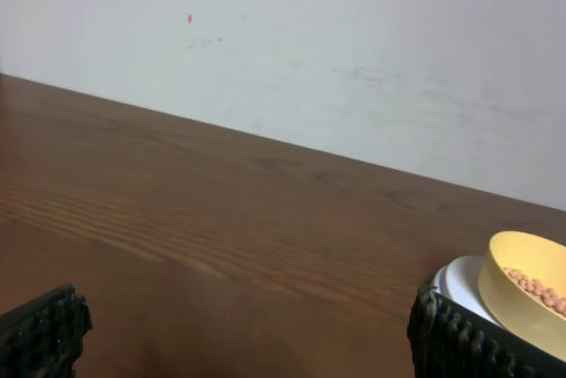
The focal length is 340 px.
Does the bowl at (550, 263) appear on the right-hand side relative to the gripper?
yes

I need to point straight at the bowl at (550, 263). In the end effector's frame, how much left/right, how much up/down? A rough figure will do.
right 29 centimetres and down 14 centimetres

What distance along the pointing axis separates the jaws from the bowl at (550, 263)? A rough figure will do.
19 centimetres

